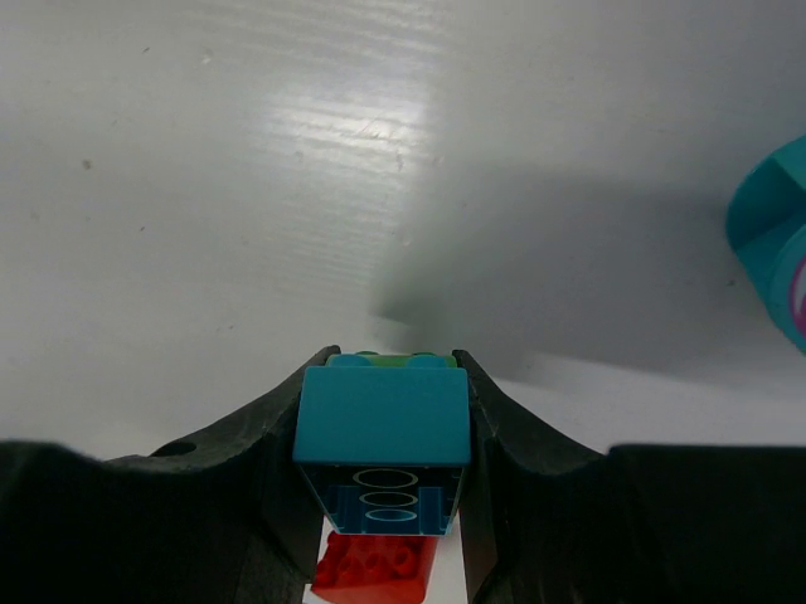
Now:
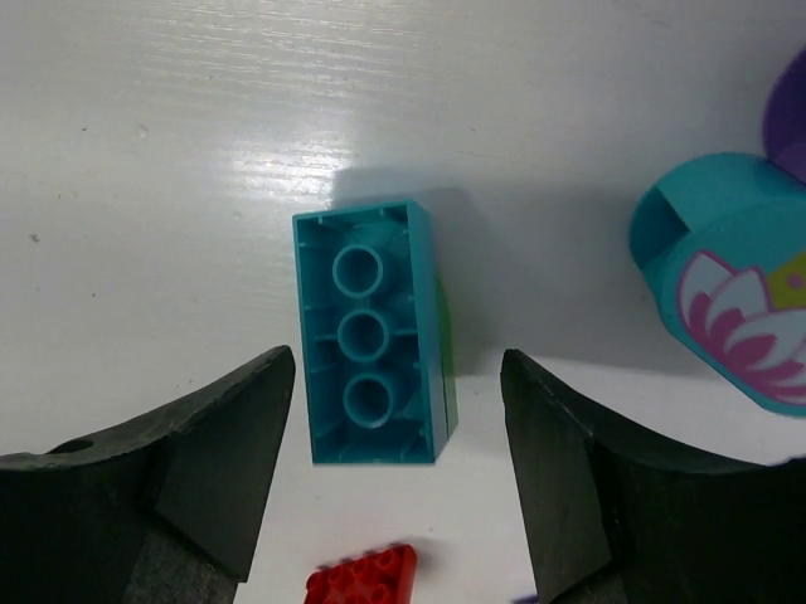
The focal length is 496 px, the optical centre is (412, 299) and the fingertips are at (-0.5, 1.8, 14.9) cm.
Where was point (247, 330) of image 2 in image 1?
[295, 279]
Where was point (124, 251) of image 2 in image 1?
[177, 185]
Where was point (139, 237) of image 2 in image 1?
[193, 172]
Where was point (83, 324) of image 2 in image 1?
[130, 259]
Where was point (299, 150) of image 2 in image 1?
[373, 89]
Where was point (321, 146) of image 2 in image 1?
[398, 86]
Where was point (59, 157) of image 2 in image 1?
[117, 79]
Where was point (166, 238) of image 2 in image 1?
[222, 175]
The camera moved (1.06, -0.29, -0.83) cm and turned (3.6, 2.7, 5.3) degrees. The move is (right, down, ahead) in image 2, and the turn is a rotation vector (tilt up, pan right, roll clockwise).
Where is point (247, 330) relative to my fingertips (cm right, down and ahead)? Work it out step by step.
Same point in image 1: (295, 279)
Lens distortion: small
Corrected for the turn = (295, 279) rotated by (-3.6, -2.7, -5.3) degrees = (270, 322)
Parallax in x = 270 - 247 = 23 px
Pixels from centre = 270 - 412 = -142 px
Depth = (focal length × move right - pixels from centre × move ahead) / parallax = (496 × 1.06 - (-142) × (-0.83)) / 23 = (525.76 - 117.86) / 23 = 407.9 / 23 = 17.7 cm
Right of the camera = (x - centre x) × depth / focal length = (247 - 412) × 17.7 / 496 = -5.9 cm
Down from the camera = (y - centre y) × depth / focal length = (330 - 299) × 17.7 / 496 = 1.1 cm
From the fingertips = (right, down, depth) - fingertips = (-5.9, 1.1, 17.7) - (-0.5, 1.8, 14.9) = (-5.4, -0.7, 2.8) cm
Between the fingers? no
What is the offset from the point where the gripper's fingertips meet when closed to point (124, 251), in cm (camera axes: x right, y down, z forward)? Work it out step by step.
Same point in image 1: (177, 185)
Lens distortion: small, but the shift is too small to rely on once the turn is undone
Depth ≈ 16.1 cm
Right of the camera ≈ -9.5 cm
Down from the camera ≈ -1.6 cm
From the fingertips = (right, down, depth) - fingertips = (-9.5, -1.6, 16.1) - (-0.5, 1.8, 14.9) = (-9.0, -3.4, 1.2) cm
Between the fingers? no
